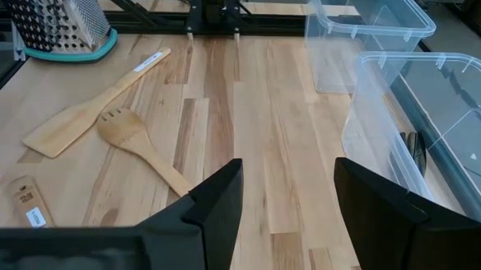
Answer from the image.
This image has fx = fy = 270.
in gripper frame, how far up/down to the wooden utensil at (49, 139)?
down by 107 mm
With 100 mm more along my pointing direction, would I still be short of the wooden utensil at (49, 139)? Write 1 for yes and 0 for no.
1
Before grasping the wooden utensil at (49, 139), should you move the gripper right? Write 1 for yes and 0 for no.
0
